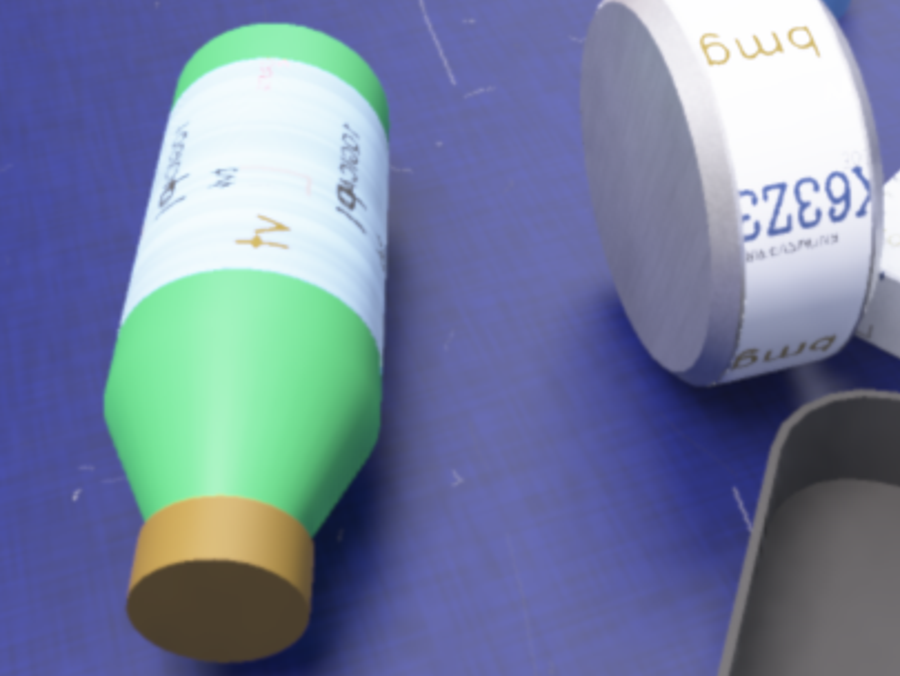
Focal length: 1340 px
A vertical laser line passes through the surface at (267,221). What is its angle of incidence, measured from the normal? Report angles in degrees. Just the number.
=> 13
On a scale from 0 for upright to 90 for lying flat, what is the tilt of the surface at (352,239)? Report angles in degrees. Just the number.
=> 35
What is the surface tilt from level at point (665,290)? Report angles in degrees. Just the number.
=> 90
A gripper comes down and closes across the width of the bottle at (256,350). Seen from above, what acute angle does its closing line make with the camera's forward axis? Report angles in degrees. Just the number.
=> 89
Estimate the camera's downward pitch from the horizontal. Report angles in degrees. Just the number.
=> 44
